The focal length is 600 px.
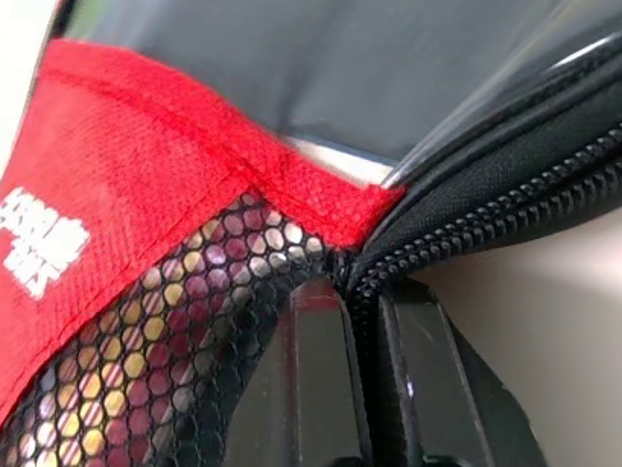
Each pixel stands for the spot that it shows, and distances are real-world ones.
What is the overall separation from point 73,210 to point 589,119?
0.088 metres

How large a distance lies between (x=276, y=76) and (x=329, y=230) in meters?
0.039

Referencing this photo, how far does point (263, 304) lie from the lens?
0.102 metres

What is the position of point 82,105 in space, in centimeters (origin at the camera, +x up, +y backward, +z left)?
(2.6, -11.9, 4.6)

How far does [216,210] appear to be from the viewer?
0.105 metres

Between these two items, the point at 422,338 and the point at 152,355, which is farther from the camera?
the point at 152,355

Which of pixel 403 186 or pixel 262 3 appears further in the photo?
pixel 262 3

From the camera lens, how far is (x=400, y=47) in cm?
11.2

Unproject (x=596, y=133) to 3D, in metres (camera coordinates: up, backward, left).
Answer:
(0.013, -0.077, -0.036)

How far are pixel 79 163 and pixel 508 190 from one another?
7.8 cm

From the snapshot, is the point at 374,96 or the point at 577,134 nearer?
the point at 577,134

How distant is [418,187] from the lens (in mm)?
86

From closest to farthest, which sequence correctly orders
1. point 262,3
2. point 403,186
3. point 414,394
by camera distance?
point 414,394 < point 403,186 < point 262,3

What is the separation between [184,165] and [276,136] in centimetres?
1.7

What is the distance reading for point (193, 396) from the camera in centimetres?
10.0

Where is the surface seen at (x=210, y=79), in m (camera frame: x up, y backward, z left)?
(0.031, -0.119, 0.020)

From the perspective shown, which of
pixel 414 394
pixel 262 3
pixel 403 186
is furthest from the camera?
pixel 262 3

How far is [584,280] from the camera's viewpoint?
92 millimetres

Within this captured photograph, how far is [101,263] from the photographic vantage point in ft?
0.351

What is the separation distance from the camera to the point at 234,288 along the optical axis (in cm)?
10.2

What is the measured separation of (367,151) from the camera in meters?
0.106

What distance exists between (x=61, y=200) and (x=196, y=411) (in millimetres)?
49
